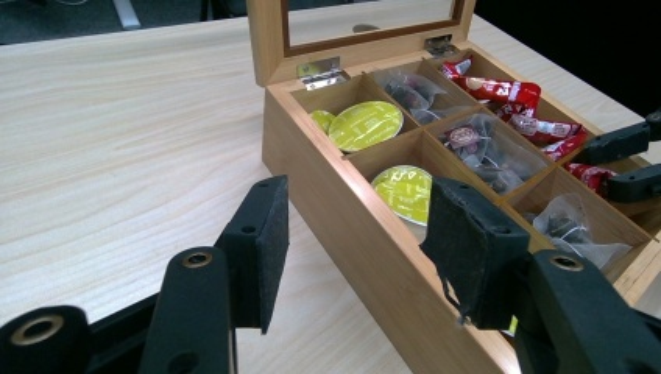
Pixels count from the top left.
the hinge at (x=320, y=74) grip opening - 19 millimeters
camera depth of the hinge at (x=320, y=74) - 254 millimeters
